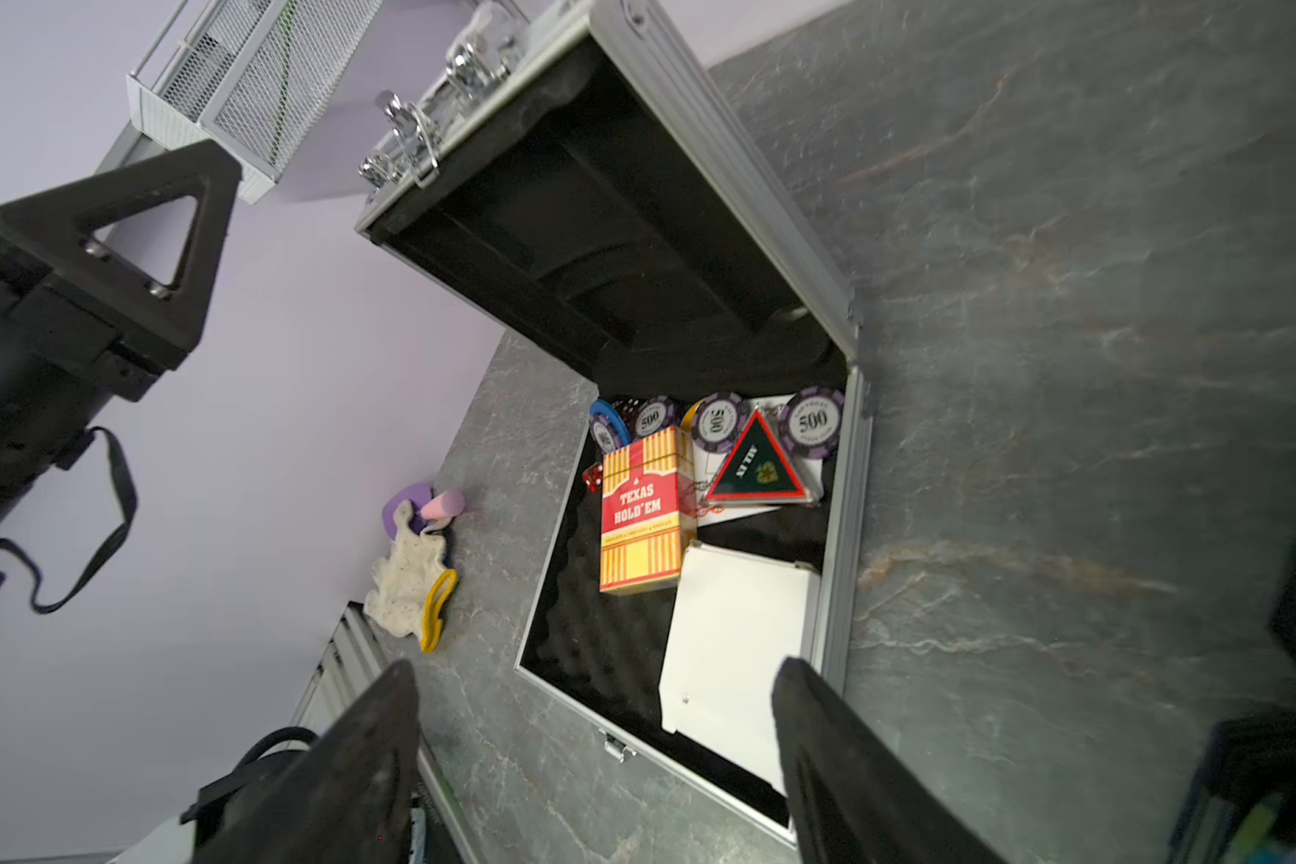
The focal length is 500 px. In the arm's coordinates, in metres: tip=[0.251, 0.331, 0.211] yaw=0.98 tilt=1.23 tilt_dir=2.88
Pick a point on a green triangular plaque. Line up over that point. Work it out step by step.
Green triangular plaque: pixel (759, 471)
Where the gripper would land: (907, 753)
Offset right in the image ≈ -0.025 m
Offset up in the image ≈ 0.123 m
Image right, in the arm's axes = (cos(yaw), sin(yaw)) = (cos(0.98), sin(0.98)) = (0.557, 0.830)
Image up, in the arm's axes = (-sin(yaw), cos(yaw)) = (-0.830, 0.557)
Move = offset right × image right + offset up × image up = -0.025 × (0.557, 0.830) + 0.123 × (-0.830, 0.557) = (-0.116, 0.048) m
Goal = tip + move = (0.251, 0.331) + (-0.116, 0.048) = (0.135, 0.379) m
Distance to move = √((-0.116)² + 0.048²) = 0.126 m
Lined up before the move (within 0.02 m)? 0.126 ≥ 0.02, so no
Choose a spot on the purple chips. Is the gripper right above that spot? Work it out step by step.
Purple chips: pixel (811, 420)
Where the gripper would land: (907, 753)
Offset right in the image ≈ 0.008 m, ignoring height (the point only appears left of the landing spot because of the viewpoint)
Offset up in the image ≈ 0.143 m
Image right, in the arm's axes = (cos(yaw), sin(yaw)) = (cos(0.98), sin(0.98)) = (0.557, 0.830)
Image up, in the arm's axes = (-sin(yaw), cos(yaw)) = (-0.830, 0.557)
Move = offset right × image right + offset up × image up = 0.008 × (0.557, 0.830) + 0.143 × (-0.830, 0.557) = (-0.114, 0.086) m
Goal = tip + move = (0.251, 0.331) + (-0.114, 0.086) = (0.137, 0.417) m
Distance to move = √((-0.114)² + 0.086²) = 0.143 m
Lined up (within 0.02 m)? 0.143 ≥ 0.02, so no
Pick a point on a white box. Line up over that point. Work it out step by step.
White box: pixel (737, 637)
Where the gripper would land: (907, 753)
Offset right in the image ≈ -0.047 m
Offset up in the image ≈ 0.043 m
Image right, in the arm's axes = (cos(yaw), sin(yaw)) = (cos(0.98), sin(0.98)) = (0.557, 0.830)
Image up, in the arm's axes = (-sin(yaw), cos(yaw)) = (-0.830, 0.557)
Move = offset right × image right + offset up × image up = -0.047 × (0.557, 0.830) + 0.043 × (-0.830, 0.557) = (-0.062, -0.015) m
Goal = tip + move = (0.251, 0.331) + (-0.062, -0.015) = (0.189, 0.316) m
Distance to move = √((-0.062)² + (-0.015)²) = 0.064 m
Lined up before the move (within 0.02 m)? 0.064 ≥ 0.02, so no
